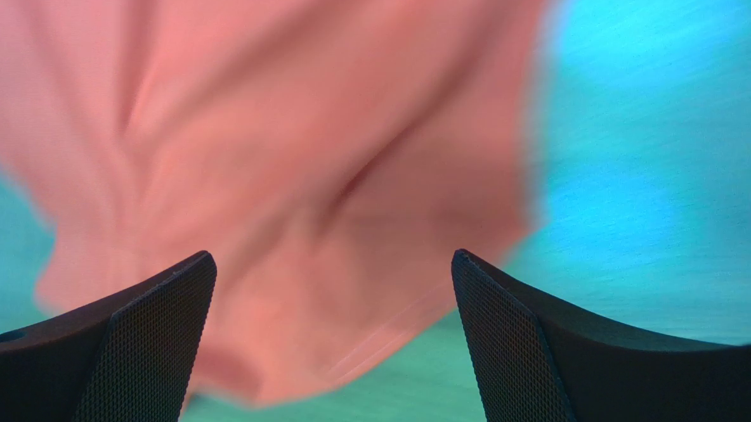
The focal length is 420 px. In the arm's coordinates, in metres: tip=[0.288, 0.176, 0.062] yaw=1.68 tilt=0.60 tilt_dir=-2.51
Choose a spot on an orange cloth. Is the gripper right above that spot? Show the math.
Orange cloth: at (264, 119)
Spot straight below the gripper: (373, 211)
Error right in the image ≈ -0.056 m
Error up in the image ≈ 0.041 m
Image right, in the arm's axes = (cos(yaw), sin(yaw)) = (cos(1.68), sin(1.68)) = (-0.109, 0.994)
Image up, in the arm's axes = (-sin(yaw), cos(yaw)) = (-0.994, -0.109)
Move = error right · image right + error up · image up = -0.056 · (-0.109, 0.994) + 0.041 · (-0.994, -0.109) = (-0.035, -0.060) m
Target = tip + move = (0.288, 0.176) + (-0.035, -0.060) = (0.253, 0.116) m
Distance to move = √((-0.035)² + (-0.060)²) = 0.069 m
Lined up (within 0.02 m)? 0.069 ≥ 0.02, so no
